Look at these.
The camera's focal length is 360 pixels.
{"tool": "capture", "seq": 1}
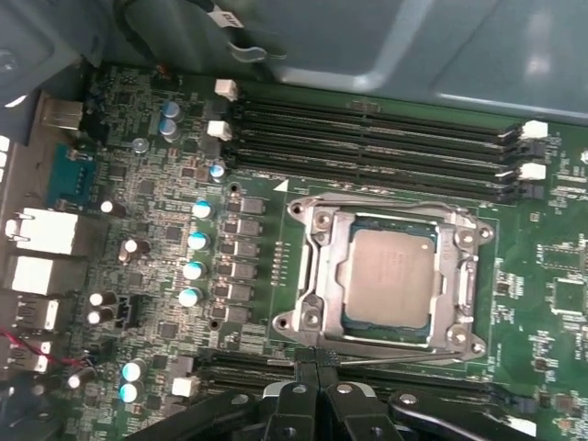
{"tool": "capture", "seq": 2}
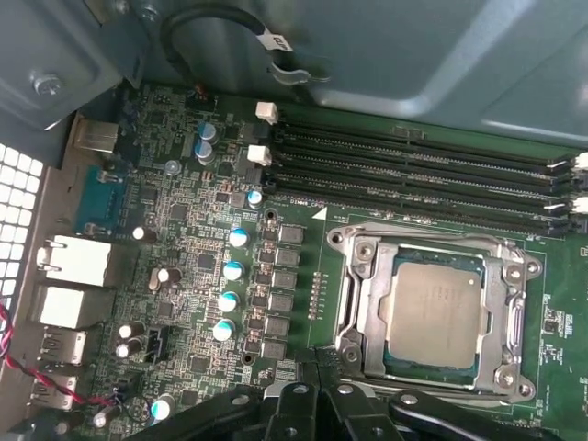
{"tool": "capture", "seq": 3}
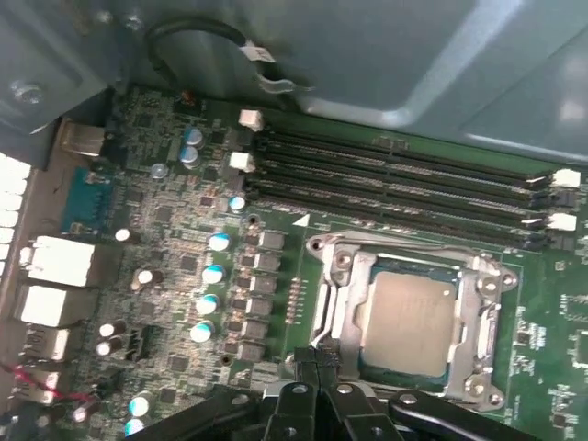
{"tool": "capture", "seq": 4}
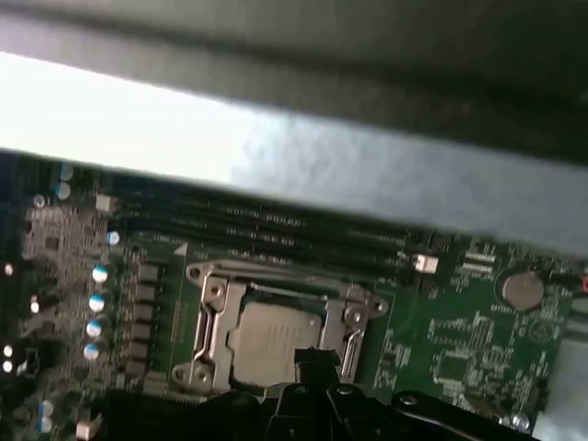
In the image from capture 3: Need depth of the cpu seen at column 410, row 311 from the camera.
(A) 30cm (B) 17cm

B

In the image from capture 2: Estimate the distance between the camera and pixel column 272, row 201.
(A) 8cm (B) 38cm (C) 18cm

C

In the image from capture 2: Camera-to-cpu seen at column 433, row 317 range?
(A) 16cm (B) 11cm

A

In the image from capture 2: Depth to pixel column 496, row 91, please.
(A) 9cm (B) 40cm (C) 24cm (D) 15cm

D

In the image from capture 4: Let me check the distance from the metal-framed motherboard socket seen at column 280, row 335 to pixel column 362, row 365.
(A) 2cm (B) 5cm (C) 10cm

B

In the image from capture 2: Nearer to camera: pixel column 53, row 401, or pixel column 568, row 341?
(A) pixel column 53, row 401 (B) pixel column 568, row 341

A

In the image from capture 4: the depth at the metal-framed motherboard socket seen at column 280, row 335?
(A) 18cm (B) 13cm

A

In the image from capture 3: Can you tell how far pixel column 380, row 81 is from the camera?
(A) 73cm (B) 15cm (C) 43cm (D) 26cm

B

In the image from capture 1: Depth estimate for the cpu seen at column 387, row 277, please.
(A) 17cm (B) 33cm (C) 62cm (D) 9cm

A

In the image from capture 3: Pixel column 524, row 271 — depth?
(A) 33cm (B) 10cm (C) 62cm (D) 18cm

D

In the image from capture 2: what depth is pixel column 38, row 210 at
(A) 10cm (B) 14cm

B

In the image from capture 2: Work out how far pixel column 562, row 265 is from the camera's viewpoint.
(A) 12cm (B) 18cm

B

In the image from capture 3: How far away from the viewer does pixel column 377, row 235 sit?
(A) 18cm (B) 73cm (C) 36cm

A

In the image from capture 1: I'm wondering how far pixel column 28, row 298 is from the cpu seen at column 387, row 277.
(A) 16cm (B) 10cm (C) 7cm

A

